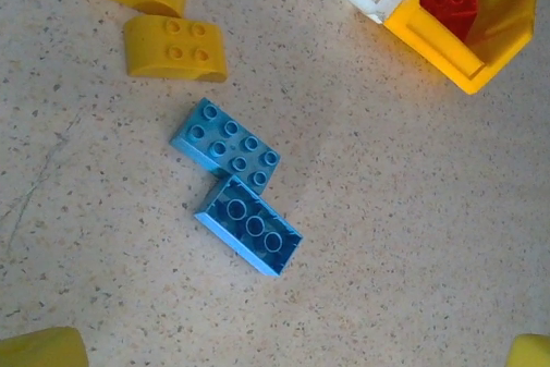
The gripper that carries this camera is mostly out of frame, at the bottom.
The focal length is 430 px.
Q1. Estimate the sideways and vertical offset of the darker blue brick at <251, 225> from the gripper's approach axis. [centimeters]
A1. 2.8 centimeters left, 6.6 centimeters down

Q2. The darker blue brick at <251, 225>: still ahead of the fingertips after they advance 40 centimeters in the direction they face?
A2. No

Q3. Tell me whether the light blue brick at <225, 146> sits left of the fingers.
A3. Yes

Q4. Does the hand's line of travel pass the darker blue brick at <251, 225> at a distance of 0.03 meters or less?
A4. No

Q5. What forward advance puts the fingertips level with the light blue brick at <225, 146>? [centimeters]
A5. 17.6 centimeters

